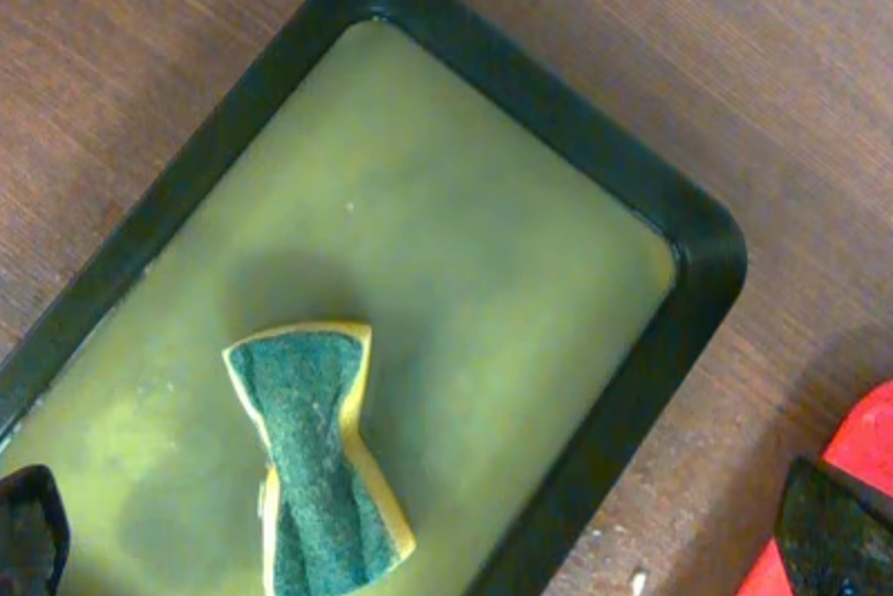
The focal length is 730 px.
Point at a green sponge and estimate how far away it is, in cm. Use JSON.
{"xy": [339, 538], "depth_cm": 24.9}
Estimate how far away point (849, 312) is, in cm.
32.1
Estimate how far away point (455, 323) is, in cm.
29.2
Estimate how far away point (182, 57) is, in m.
0.293
